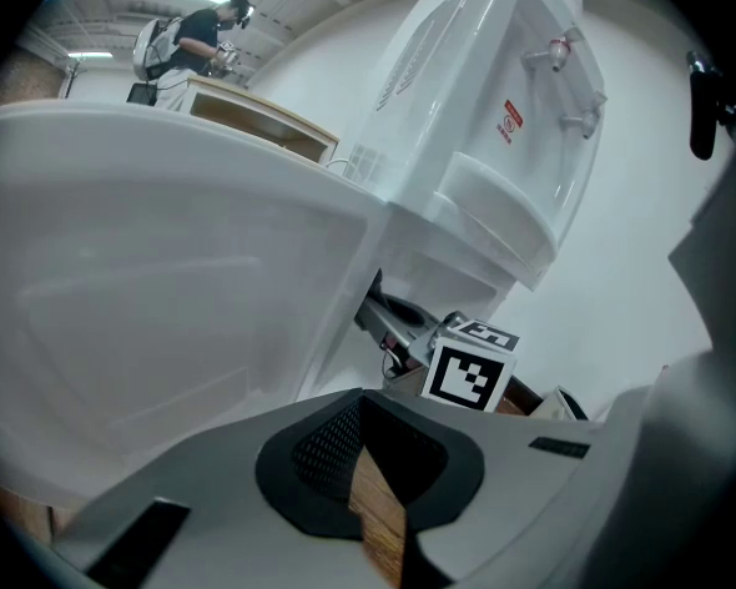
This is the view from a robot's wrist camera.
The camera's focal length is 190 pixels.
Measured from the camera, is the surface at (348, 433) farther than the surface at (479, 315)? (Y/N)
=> N.
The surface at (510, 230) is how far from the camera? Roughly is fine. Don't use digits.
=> Sixteen centimetres.
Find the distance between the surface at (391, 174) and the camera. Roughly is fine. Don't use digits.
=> Fourteen centimetres.
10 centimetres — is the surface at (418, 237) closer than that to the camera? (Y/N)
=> N.
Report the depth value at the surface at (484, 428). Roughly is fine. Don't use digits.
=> Six centimetres.
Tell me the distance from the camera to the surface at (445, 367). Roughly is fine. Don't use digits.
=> Fourteen centimetres.
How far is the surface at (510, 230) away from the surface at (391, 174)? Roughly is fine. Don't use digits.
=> Thirteen centimetres.
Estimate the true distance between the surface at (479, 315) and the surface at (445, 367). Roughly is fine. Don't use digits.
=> Twenty-five centimetres.
